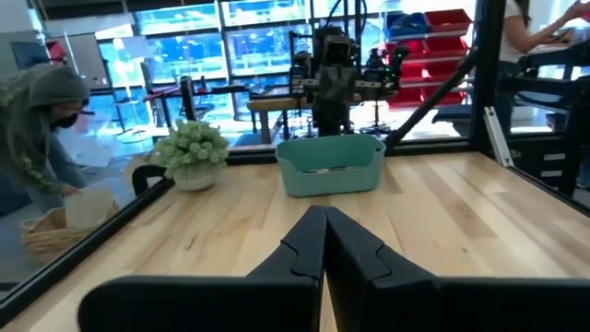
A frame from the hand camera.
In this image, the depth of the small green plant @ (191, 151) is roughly 22.3 in.
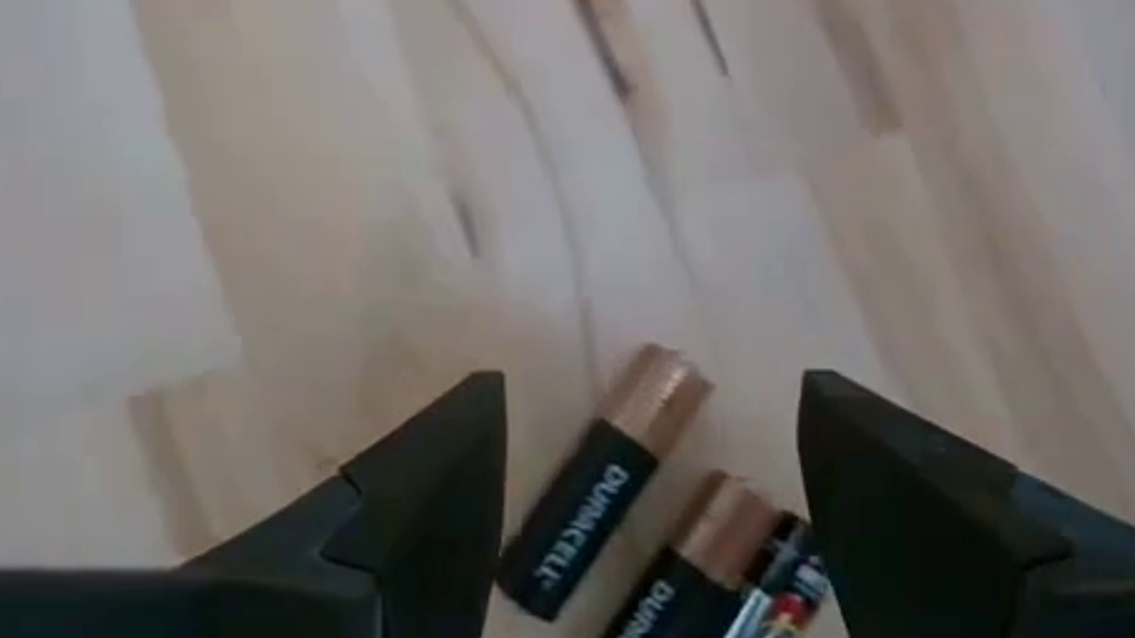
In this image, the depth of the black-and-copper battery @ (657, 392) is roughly 5.5 in.
